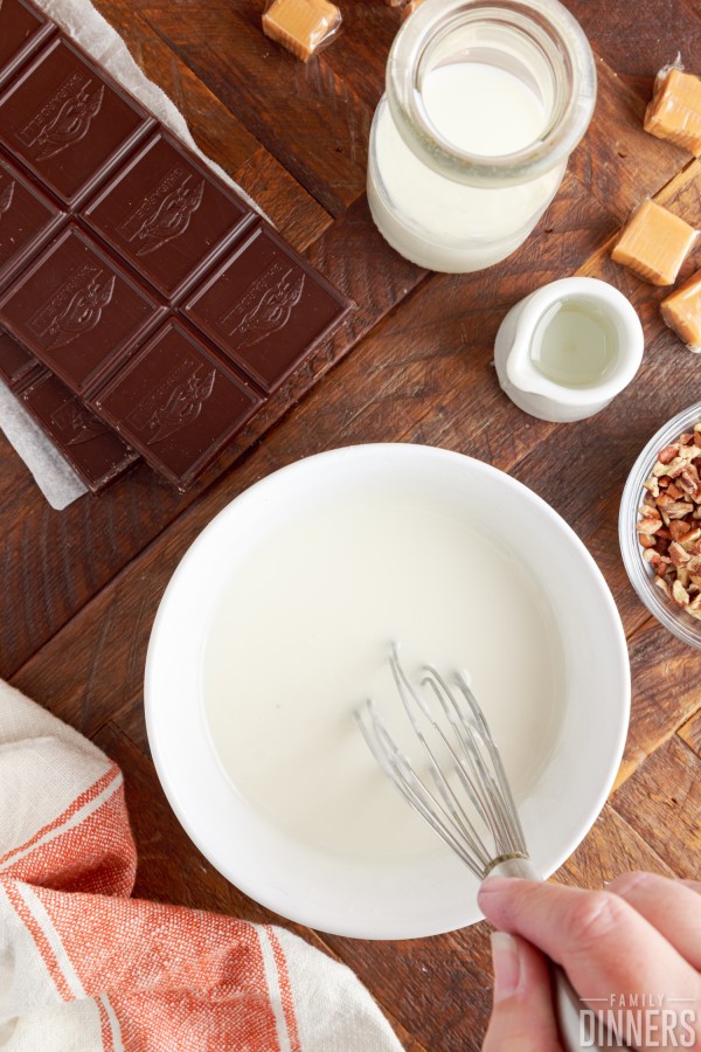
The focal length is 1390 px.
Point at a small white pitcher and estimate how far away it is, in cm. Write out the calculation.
Location: (568, 348)
Opposite edges: (506, 393), (630, 304)
Size in the image = sqrt((630 - 506)^2 + (393 - 304)^2) = 153 px
True size ≈ 4.6 cm
Distance = focal length * true size / size in the image = 1390 * 4.6 / 153 = 41.8 cm
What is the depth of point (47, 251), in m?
0.429
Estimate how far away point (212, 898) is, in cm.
44.3
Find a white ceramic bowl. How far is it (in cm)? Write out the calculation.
Location: (418, 876)
Opposite edges: (212, 862), (566, 525)
Size in the image = sqrt((566 - 212)^2 + (862 - 525)^2) = 489 px
True size ≈ 13.8 cm
Distance = focal length * true size / size in the image = 1390 * 13.8 / 489 = 39.2 cm
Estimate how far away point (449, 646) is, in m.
0.407
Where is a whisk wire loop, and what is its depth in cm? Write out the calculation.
Location: (465, 763)
Opposite edges: (393, 646), (500, 859)
Size in the image = sqrt((500 - 393)^2 + (859 - 646)^2) = 238 px
True size ≈ 6.9 cm
Distance = focal length * true size / size in the image = 1390 * 6.9 / 238 = 40.3 cm
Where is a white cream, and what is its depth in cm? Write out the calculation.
Location: (342, 649)
Opposite edges: (227, 772), (514, 547)
Size in the image = sqrt((514 - 227)^2 + (772 - 547)^2) = 365 px
True size ≈ 10.7 cm
Distance = focal length * true size / size in the image = 1390 * 10.7 / 365 = 40.7 cm
